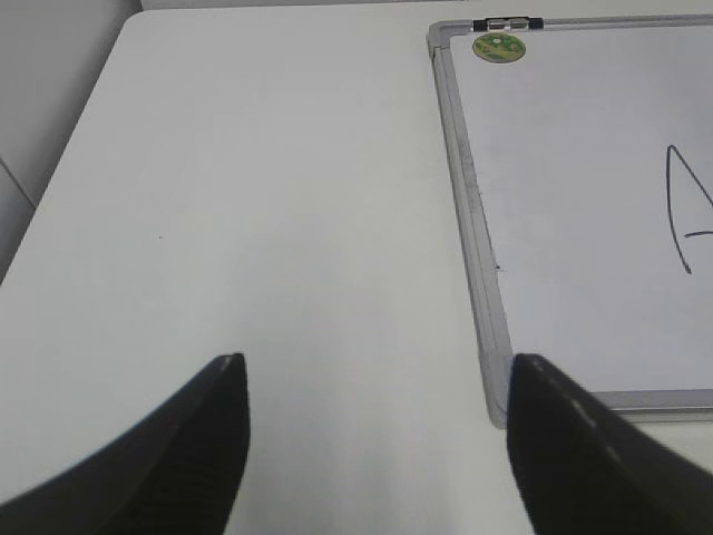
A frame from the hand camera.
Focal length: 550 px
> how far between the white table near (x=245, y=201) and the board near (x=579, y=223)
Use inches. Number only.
10.8
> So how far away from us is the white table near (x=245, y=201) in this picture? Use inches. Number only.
18.4
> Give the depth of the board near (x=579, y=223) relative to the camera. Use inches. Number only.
17.2
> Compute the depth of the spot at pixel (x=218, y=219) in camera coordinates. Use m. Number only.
0.456
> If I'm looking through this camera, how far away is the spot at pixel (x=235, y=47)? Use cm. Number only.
61.6
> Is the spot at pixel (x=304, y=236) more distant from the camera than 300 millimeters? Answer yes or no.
Yes.
